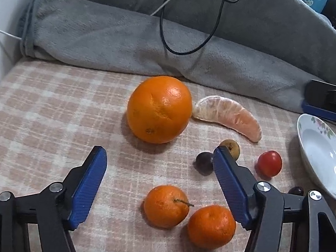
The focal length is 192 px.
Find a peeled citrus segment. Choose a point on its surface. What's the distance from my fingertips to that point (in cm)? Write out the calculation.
Where the fingertips would meet: at (159, 148), depth ≈ 13.1 cm
Peeled citrus segment: at (227, 116), depth ≈ 24.4 cm
Forward = object depth - fingertip depth = 24.4 - 13.1 = 11.3 cm
Right of the fingertips ≈ 9.0 cm
Down from the fingertips ≈ -1.1 cm
Total distance = sqrt(forward^2 + right^2 + down^2) = sqrt(11.3^2 + 9.0^2 + (-1.1)^2) = 14.5 cm
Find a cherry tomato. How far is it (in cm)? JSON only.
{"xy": [269, 164], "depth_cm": 18.9}
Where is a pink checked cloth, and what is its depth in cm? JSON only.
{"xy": [39, 116], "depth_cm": 17.8}
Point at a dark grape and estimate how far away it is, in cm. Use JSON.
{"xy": [203, 162], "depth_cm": 18.2}
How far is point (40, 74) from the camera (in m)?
0.22
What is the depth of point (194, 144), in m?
0.21
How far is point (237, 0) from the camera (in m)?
0.22
